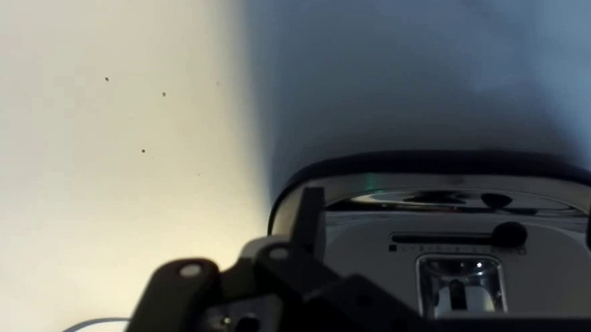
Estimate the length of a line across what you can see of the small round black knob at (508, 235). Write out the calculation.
Actual size ≈ 1.4 cm
Endpoints: (491, 235), (527, 235)
Size in the image = 527 − 491 = 36 px
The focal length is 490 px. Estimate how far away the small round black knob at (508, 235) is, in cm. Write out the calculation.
Depth = focal length × actual size / size in the image = 490 × 1.4 / 36 = 19.1 cm
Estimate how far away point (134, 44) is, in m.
0.210
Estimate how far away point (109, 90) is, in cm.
22.6
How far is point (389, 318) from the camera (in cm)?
8.6
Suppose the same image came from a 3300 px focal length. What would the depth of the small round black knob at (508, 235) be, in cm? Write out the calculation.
Depth = focal length × actual size / size in the image = 3300 × 1.4 / 36 = 128.3 cm
